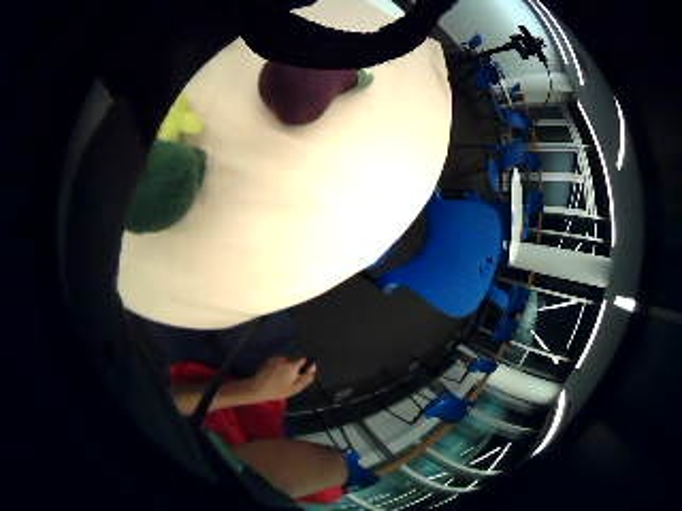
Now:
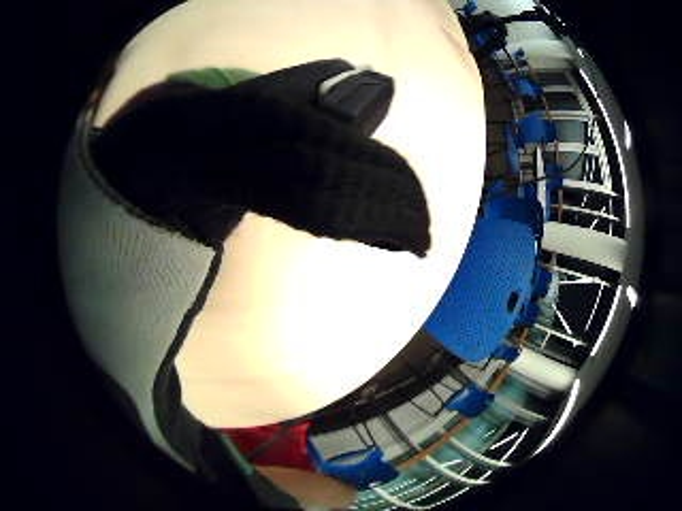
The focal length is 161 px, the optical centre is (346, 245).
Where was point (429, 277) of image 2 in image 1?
[408, 187]
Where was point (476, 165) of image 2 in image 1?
[438, 146]
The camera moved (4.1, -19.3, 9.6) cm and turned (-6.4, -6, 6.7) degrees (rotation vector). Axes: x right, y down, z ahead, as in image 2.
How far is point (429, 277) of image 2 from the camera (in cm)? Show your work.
In image 1: (408, 187)
Lens distortion: too large to triangulate
Depth ≈ 16.2 cm
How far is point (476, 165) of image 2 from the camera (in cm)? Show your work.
In image 1: (438, 146)
Lens distortion: too large to triangulate
Depth ≈ 17.2 cm
